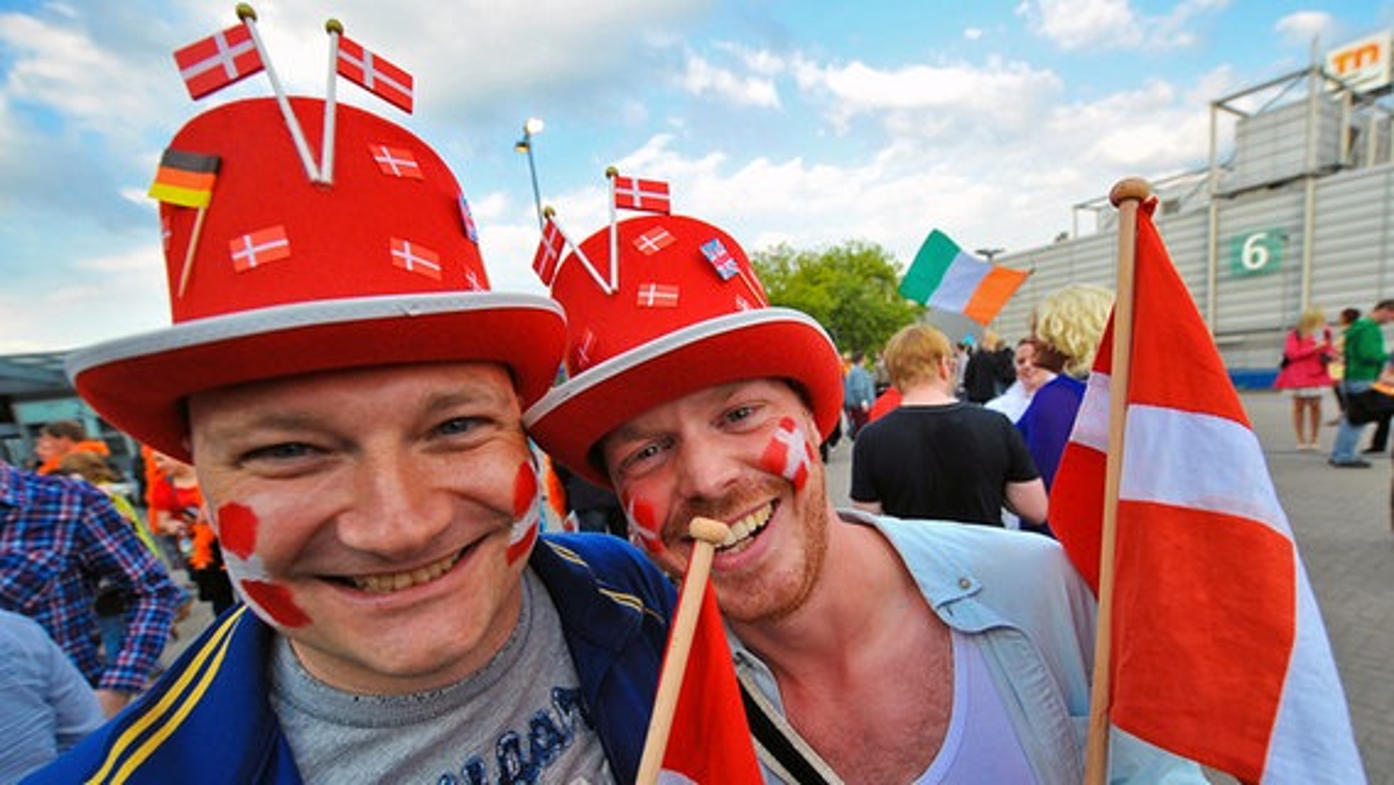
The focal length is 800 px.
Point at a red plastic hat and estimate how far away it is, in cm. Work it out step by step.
Position in the image: (308, 271)
Opposite edges: (72, 354), (548, 300)
Size in pixels = sqrt((548 - 72)^2 + (354 - 300)^2) = 479 px
True size: about 28.5 cm
Distance from the camera = focal length * true size / size in pixels = 800 * 28.5 / 479 = 47.6 cm
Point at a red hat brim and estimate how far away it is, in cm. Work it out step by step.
Position in the image: (312, 347)
Opposite edges: (77, 381), (563, 317)
Size in pixels = sqrt((563 - 77)^2 + (381 - 317)^2) = 490 px
True size: about 28.0 cm
Distance from the camera = focal length * true size / size in pixels = 800 * 28.0 / 490 = 45.7 cm
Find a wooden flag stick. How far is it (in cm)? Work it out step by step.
Position in the image: (330, 104)
Opposite edges: (325, 182), (335, 20)
Size in pixels = sqrt((335 - 325)^2 + (182 - 20)^2) = 162 px
True size: about 10.2 cm
Distance from the camera = focal length * true size / size in pixels = 800 * 10.2 / 162 = 50.4 cm
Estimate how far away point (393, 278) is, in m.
0.481
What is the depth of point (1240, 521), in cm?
54.5
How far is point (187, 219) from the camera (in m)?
0.483
